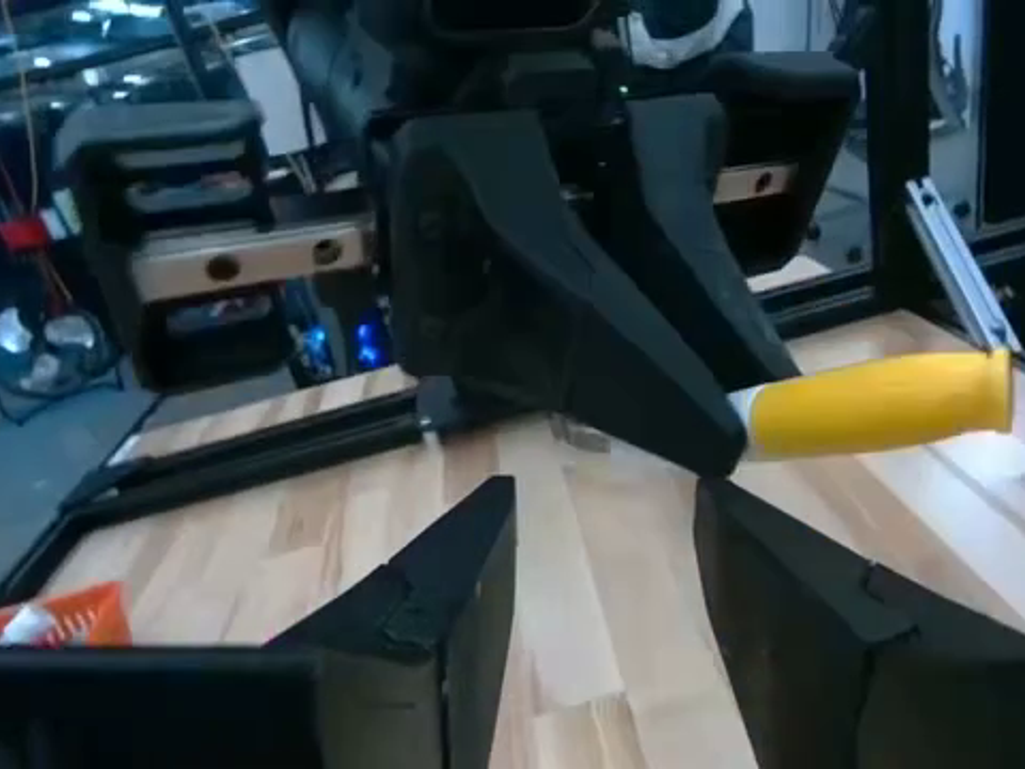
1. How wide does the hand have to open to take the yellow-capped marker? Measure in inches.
Looks like 0.4 inches.
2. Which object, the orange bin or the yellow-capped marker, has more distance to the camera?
I think the orange bin.
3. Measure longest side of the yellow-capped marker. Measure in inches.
I'd say 1.4 inches.
